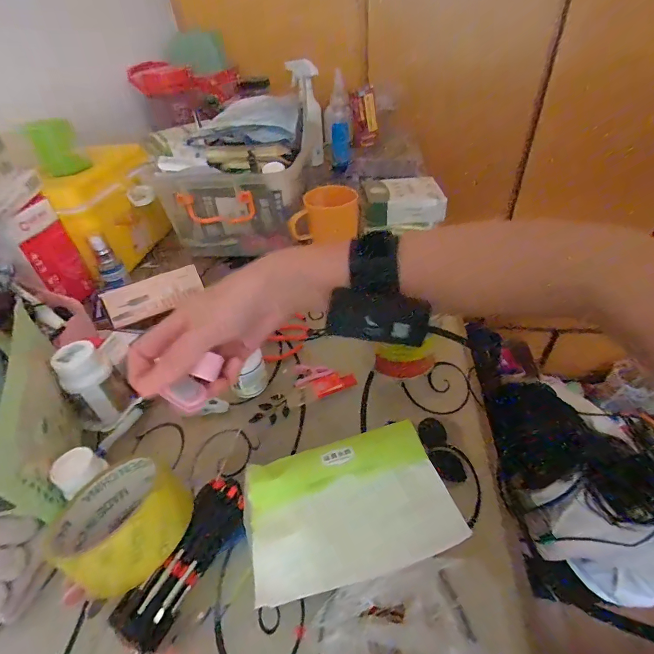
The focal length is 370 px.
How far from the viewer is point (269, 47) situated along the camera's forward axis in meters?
1.178

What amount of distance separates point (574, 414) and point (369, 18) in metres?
1.128

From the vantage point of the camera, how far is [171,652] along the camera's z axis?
255 mm

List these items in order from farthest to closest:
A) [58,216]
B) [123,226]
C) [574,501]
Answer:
[574,501] → [123,226] → [58,216]

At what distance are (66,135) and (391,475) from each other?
0.633 metres

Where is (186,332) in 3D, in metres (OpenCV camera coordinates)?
(-0.111, 0.005, 0.291)

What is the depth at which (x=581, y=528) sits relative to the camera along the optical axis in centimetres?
78.2

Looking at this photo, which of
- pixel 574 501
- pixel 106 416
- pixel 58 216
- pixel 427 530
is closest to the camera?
pixel 427 530

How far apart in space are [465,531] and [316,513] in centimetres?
9.6

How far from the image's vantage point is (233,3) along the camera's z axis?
1.135m

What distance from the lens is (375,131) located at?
3.222 feet

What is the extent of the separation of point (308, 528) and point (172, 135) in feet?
2.649

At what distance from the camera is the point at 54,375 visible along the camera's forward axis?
1.170 feet

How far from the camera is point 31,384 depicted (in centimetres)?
31.1

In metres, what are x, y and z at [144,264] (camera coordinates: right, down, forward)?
(-0.328, -0.112, 0.662)

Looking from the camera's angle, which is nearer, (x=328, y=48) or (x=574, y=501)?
(x=574, y=501)

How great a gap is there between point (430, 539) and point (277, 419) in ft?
0.661

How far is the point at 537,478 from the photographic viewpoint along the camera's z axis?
0.807 metres

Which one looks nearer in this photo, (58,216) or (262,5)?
(58,216)

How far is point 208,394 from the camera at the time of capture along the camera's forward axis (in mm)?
296

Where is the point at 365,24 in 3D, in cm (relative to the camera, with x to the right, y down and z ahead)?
(10.6, -82.8, 100.5)

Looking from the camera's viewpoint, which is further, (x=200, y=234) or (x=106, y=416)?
(x=200, y=234)

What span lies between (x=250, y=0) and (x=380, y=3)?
16.90 inches
